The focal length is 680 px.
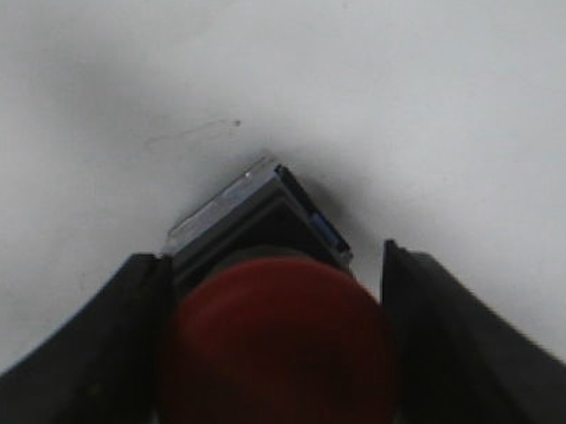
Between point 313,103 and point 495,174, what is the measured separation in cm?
5.5

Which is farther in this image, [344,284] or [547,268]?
[547,268]

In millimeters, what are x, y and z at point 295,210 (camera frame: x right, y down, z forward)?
(3, 0, 146)

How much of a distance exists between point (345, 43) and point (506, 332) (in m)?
0.100

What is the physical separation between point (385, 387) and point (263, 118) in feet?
0.281

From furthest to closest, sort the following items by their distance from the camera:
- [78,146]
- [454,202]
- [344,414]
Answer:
[454,202] → [78,146] → [344,414]

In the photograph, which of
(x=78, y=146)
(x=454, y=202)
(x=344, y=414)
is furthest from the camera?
(x=454, y=202)

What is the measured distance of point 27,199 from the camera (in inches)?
6.60

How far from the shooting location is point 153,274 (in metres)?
0.115

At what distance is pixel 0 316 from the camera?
0.173m

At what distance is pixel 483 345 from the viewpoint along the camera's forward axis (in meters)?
0.090

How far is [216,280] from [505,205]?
110mm

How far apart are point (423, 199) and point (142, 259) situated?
0.091 m

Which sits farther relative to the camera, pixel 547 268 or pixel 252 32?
pixel 547 268

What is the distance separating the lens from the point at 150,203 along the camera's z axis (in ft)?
0.568

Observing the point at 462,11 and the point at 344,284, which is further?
the point at 462,11

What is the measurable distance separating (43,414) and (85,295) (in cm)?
10.7

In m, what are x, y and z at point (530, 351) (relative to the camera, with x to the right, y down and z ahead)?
(0.031, 0.017, 0.089)

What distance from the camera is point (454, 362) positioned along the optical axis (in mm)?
92

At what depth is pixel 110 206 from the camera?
17.2 centimetres

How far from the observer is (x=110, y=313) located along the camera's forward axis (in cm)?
9.9

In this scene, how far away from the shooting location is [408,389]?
11.2cm

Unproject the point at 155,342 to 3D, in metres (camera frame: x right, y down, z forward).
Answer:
(-0.020, 0.020, 0.109)
